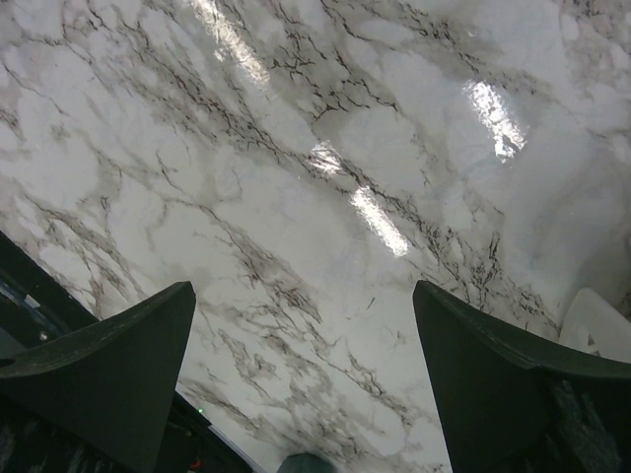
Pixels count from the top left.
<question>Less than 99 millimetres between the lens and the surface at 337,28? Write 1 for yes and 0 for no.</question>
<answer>0</answer>
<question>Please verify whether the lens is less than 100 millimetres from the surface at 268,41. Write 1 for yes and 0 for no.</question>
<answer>0</answer>
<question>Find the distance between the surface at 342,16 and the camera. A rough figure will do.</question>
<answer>215 millimetres</answer>
